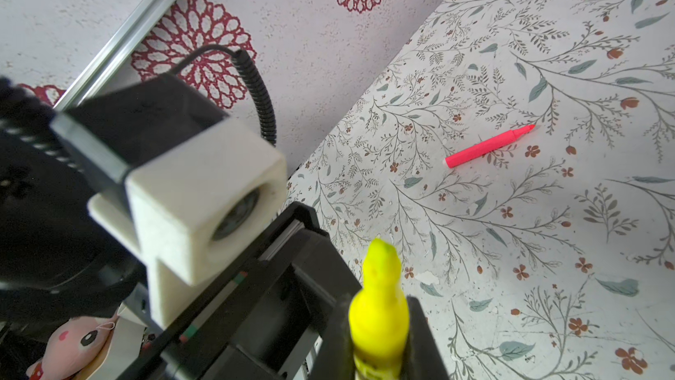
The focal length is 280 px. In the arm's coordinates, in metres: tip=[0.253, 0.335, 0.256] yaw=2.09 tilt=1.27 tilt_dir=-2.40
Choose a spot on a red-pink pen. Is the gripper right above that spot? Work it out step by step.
Red-pink pen: at (489, 146)
Spot straight below the gripper: (534, 376)
Error right in the picture ≈ 0.029 m, ignoring height (the point only appears left of the landing spot because of the viewpoint)
Error up in the picture ≈ 0.226 m
Picture right, in the arm's axes = (cos(yaw), sin(yaw)) = (cos(2.09), sin(2.09)) = (-0.496, 0.868)
Picture up, in the arm's axes = (-sin(yaw), cos(yaw)) = (-0.868, -0.496)
Move = error right × picture right + error up × picture up = 0.029 × (-0.496, 0.868) + 0.226 × (-0.868, -0.496) = (-0.211, -0.087) m
New position = tip + move = (0.253, 0.335) + (-0.211, -0.087) = (0.042, 0.248) m
Length of the move = √((-0.211)² + (-0.087)²) = 0.228 m
Lined up (within 0.02 m)? 0.228 ≥ 0.02, so no
